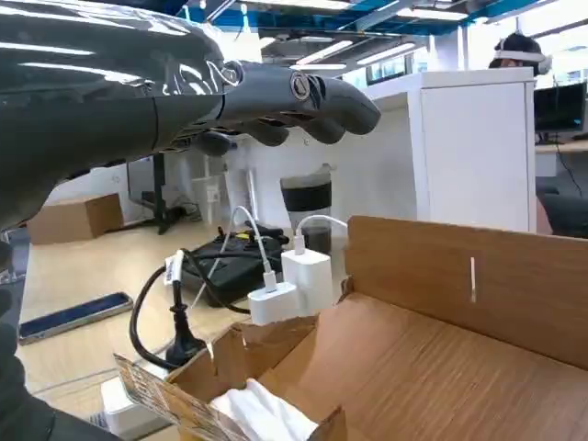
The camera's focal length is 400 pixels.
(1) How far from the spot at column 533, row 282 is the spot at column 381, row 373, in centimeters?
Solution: Around 9.5 cm, point to point.
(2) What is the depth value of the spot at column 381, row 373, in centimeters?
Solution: It's roughly 22.9 cm from the lens.
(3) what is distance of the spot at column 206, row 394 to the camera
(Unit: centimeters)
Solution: Somewhere near 23.9 cm.
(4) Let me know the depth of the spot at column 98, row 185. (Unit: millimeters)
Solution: 1463 mm, roughly.
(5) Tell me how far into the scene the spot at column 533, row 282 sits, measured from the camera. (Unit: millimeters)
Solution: The camera is 200 mm from the spot at column 533, row 282.
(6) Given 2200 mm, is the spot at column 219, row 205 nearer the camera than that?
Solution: yes
